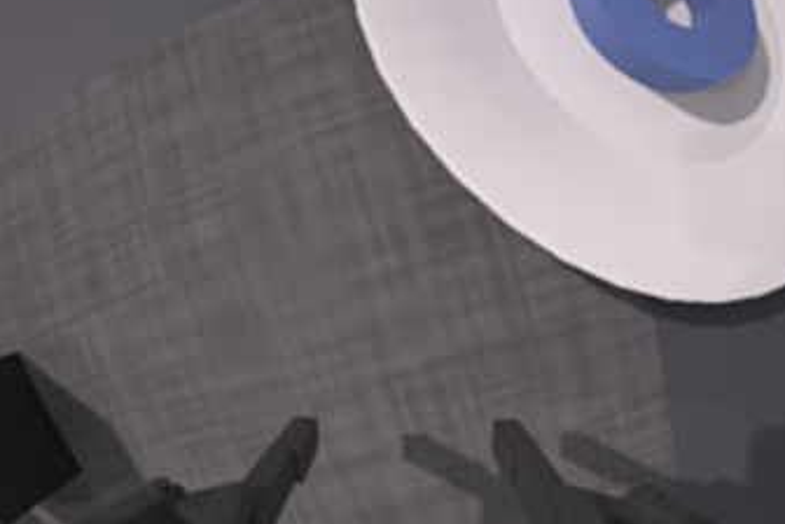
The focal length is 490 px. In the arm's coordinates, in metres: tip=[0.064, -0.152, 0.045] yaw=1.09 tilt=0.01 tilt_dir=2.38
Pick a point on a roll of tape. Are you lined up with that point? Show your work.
Roll of tape: at (638, 26)
Where the gripper would land: (405, 401)
Offset right in the picture: about 0.072 m
Offset up in the picture: about 0.124 m
Picture right, in the arm's axes = (cos(yaw), sin(yaw)) = (cos(1.09), sin(1.09)) = (0.462, 0.887)
Picture up, in the arm's axes = (-sin(yaw), cos(yaw)) = (-0.887, 0.462)
Move = offset right * picture right + offset up * picture up = 0.072 * (0.462, 0.887) + 0.124 * (-0.887, 0.462) = (-0.077, 0.121) m
Goal = tip + move = (0.064, -0.152) + (-0.077, 0.121) = (-0.013, -0.031) m
Length of the move = sqrt((-0.077)^2 + 0.121^2) = 0.143 m
Lined up (within 0.02 m)? 0.143 >= 0.02, so no
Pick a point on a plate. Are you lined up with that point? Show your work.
Plate: at (554, 104)
Where the gripper would land: (405, 401)
Offset right in the picture: about 0.047 m
Offset up in the picture: about 0.099 m
Picture right, in the arm's axes = (cos(yaw), sin(yaw)) = (cos(1.09), sin(1.09)) = (0.462, 0.887)
Picture up, in the arm's axes = (-sin(yaw), cos(yaw)) = (-0.887, 0.462)
Move = offset right * picture right + offset up * picture up = 0.047 * (0.462, 0.887) + 0.099 * (-0.887, 0.462) = (-0.066, 0.087) m
Goal = tip + move = (0.064, -0.152) + (-0.066, 0.087) = (-0.002, -0.065) m
Length of the move = sqrt((-0.066)^2 + 0.087^2) = 0.109 m
Lined up (within 0.02 m)? 0.109 >= 0.02, so no
